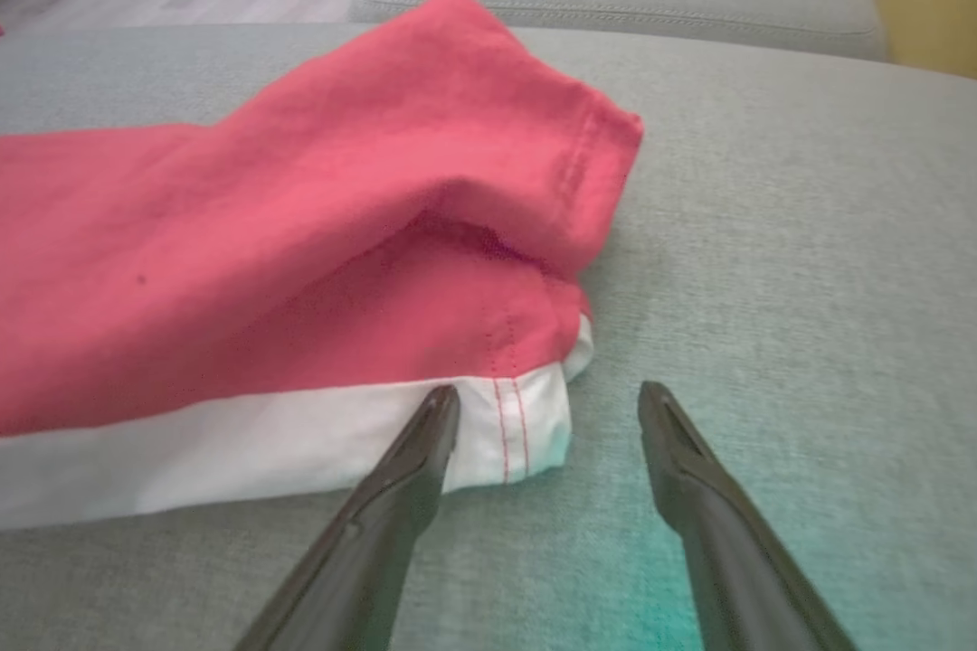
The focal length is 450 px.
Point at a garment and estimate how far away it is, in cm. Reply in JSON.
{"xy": [232, 272], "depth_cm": 8.3}
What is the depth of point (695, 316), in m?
0.142
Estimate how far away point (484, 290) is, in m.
0.108
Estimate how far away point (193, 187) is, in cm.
9.4
